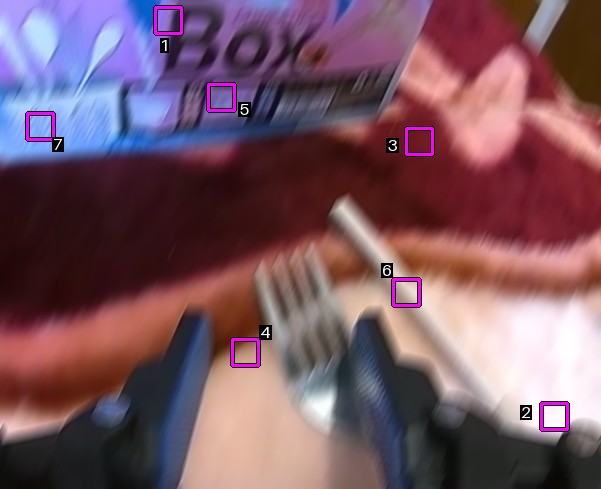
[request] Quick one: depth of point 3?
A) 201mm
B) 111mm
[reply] A
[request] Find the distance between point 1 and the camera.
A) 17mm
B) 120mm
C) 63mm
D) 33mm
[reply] B
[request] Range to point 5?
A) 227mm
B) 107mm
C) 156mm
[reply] C
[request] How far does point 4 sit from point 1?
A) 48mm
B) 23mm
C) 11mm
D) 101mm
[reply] D
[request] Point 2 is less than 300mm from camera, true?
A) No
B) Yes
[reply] B
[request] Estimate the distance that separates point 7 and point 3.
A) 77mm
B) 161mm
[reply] B
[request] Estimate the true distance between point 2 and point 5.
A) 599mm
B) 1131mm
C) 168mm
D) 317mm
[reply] C
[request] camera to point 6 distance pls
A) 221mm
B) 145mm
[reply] B
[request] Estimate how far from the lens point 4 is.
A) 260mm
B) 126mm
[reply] B
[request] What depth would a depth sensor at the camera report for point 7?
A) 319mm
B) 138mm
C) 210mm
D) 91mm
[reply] B
